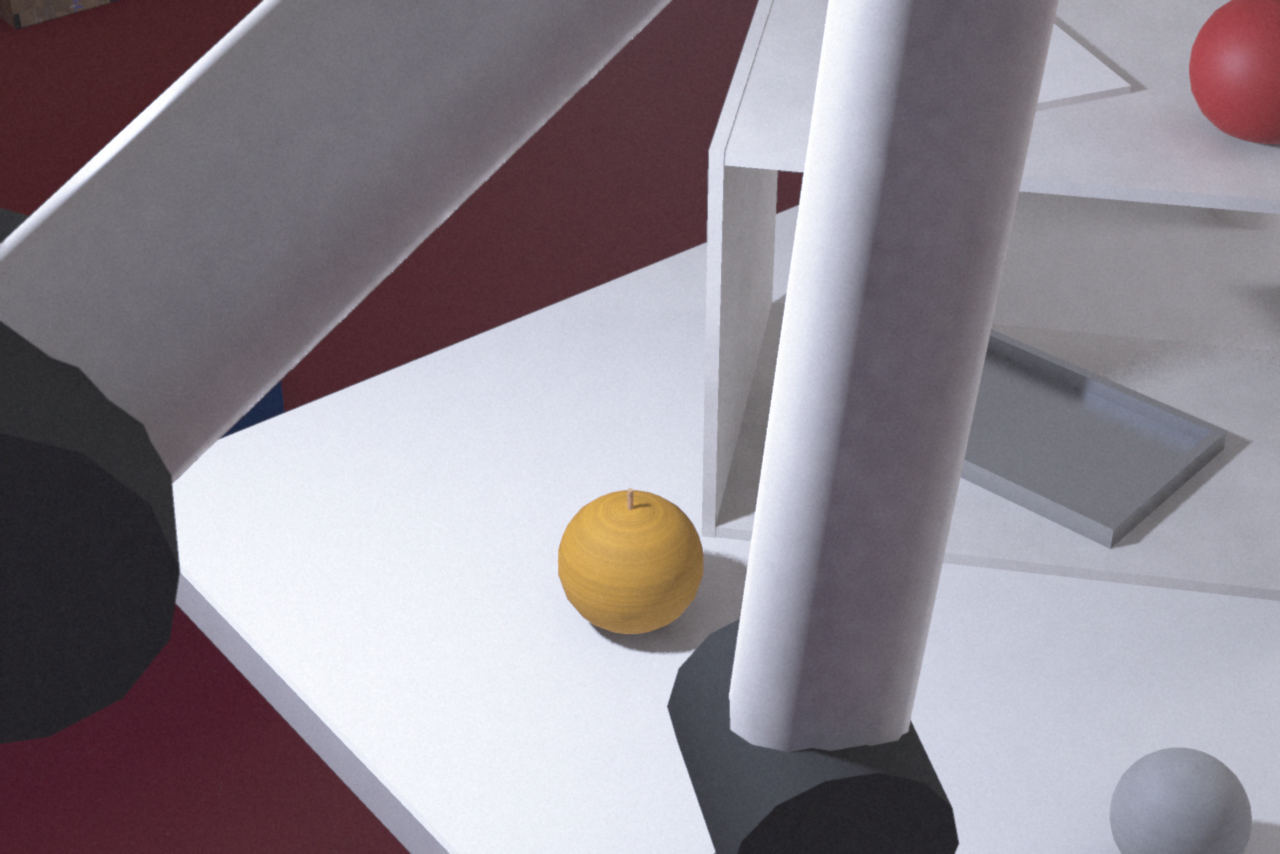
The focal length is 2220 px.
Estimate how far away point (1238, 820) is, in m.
0.849
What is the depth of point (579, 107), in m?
3.421
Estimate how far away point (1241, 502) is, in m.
1.070
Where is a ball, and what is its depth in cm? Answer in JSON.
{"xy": [1180, 806], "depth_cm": 84.5}
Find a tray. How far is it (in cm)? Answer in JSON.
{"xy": [1078, 443], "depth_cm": 110.5}
